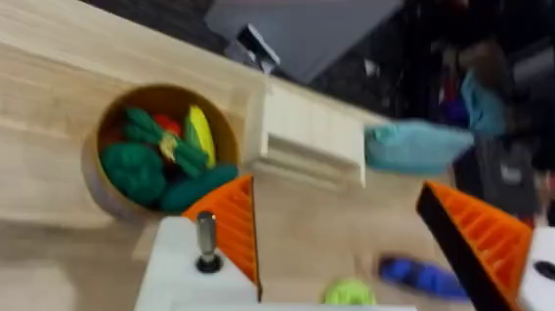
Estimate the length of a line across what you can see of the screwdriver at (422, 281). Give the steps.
Real size ≈ 5.5 cm
Opposite edges: (419, 293), (429, 261)
Size in the image = √((429 - 419)² + (293 - 261)²) = 34 px
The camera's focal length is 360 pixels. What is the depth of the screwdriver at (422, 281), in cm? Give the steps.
Depth = focal length × real size / size in the image = 360 × 5.5 / 34 = 58.2 cm
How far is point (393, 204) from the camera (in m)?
0.628
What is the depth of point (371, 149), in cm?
59.1
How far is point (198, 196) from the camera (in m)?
0.336
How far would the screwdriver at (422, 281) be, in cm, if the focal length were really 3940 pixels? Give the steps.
Depth = focal length × real size / size in the image = 3940 × 5.5 / 34 = 637.4 cm
